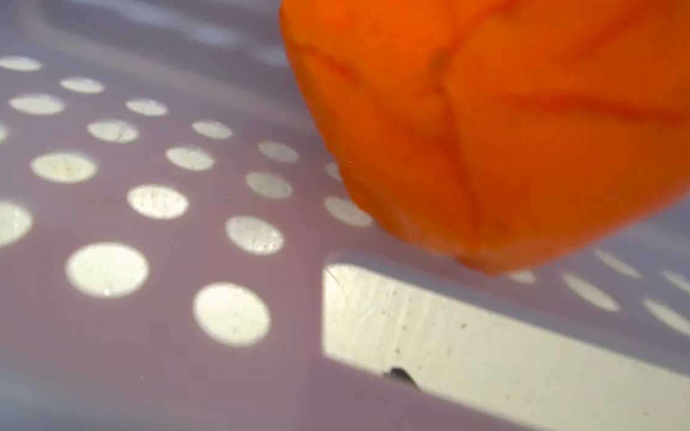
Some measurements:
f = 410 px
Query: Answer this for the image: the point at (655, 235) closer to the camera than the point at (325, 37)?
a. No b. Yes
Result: a
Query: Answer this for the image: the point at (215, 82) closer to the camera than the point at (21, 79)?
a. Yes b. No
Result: b
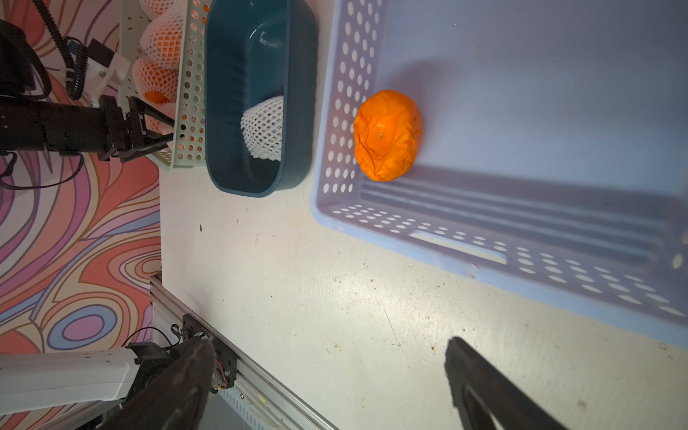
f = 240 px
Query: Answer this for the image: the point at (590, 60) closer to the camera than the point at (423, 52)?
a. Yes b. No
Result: a
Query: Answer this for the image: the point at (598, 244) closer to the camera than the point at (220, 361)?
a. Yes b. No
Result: a
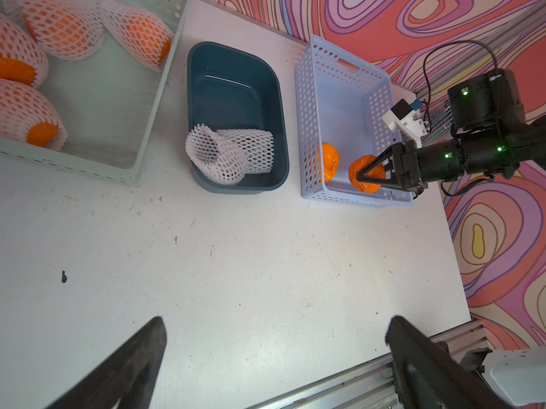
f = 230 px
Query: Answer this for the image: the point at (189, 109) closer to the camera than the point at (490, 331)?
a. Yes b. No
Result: a
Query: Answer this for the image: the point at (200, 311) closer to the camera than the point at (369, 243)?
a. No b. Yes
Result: b
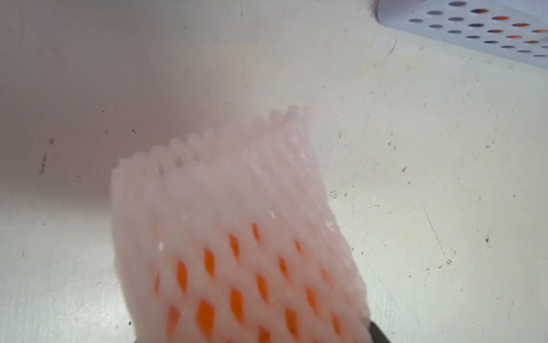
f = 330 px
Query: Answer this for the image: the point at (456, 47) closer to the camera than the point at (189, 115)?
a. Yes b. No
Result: b
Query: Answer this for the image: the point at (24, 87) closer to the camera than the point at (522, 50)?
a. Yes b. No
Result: a
